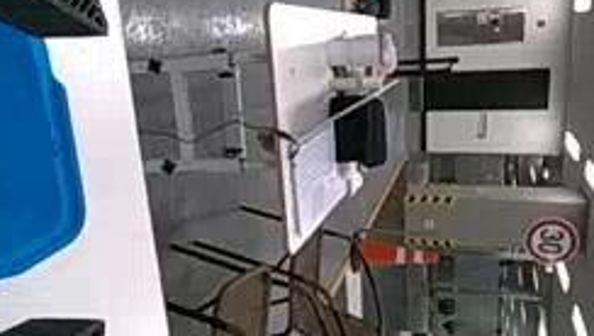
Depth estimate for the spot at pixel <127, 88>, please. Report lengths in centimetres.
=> 58.9 centimetres
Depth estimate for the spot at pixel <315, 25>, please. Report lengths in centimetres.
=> 145.9 centimetres
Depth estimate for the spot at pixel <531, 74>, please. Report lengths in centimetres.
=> 868.0 centimetres
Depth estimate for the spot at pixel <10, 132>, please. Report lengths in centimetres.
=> 39.4 centimetres
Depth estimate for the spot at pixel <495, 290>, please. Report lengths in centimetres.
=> 952.5 centimetres
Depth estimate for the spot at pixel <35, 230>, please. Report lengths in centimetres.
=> 38.9 centimetres
